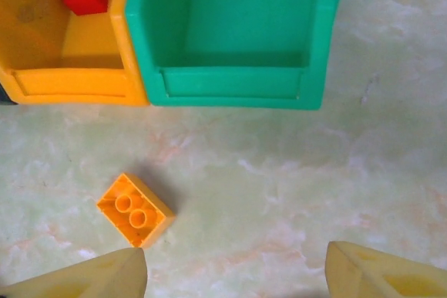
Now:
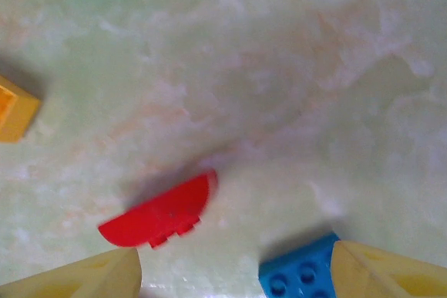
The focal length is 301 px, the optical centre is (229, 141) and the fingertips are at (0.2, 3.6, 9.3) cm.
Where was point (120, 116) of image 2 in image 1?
[242, 245]
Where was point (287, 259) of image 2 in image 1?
out of view
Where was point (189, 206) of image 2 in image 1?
out of view
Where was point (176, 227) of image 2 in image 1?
out of view
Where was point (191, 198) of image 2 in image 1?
out of view
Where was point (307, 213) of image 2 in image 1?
out of view
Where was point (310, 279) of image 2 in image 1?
out of view
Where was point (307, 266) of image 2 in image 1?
out of view
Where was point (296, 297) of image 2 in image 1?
out of view
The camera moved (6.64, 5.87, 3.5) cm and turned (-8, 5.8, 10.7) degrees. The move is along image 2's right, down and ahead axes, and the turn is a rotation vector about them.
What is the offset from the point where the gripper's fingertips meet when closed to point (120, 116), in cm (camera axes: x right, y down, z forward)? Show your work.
Same point in image 1: (242, 245)
Lens distortion: small
With the camera's turn undone = (242, 245) rotated by (8, -5.8, -10.7) degrees = (226, 199)
Shift in x = 226 - 120 = 106 px
Pixels from centre = 226 - 229 = -3 px
Depth = (focal length * move right - pixels from centre * move ahead) / shift = (301 * 6.64 - (-3) * 3.5) / 106 = (1998.64 - (-10.5)) / 106 = 2009.14 / 106 = 19.0 cm
Right of the camera = (x - centre x) * depth / focal length = (120 - 229) * 19.0 / 301 = -6.9 cm
Down from the camera = (y - centre y) * depth / focal length = (116 - 141) * 19.0 / 301 = -1.6 cm
From the fingertips = (right, down, depth) - fingertips = (-6.9, -1.6, 19.0) - (0.2, 3.6, 9.3) = (-7.1, -5.2, 9.7) cm
If I closed now, would that point be between the fingertips? no
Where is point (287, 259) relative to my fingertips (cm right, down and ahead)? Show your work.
Same point in image 1: out of view, so can't triangulate
Depth: about 16.4 cm
Right of the camera = (x - centre x) * depth / focal length = (287 - 229) * 16.4 / 301 = 3.2 cm
Down from the camera = (y - centre y) * depth / focal length = (259 - 141) * 16.4 / 301 = 6.4 cm
From the fingertips = (right, down, depth) - fingertips = (3.2, 6.4, 16.4) - (0.2, 3.6, 9.3) = (3.0, 2.8, 7.1) cm
If I closed now, would that point be between the fingertips? no
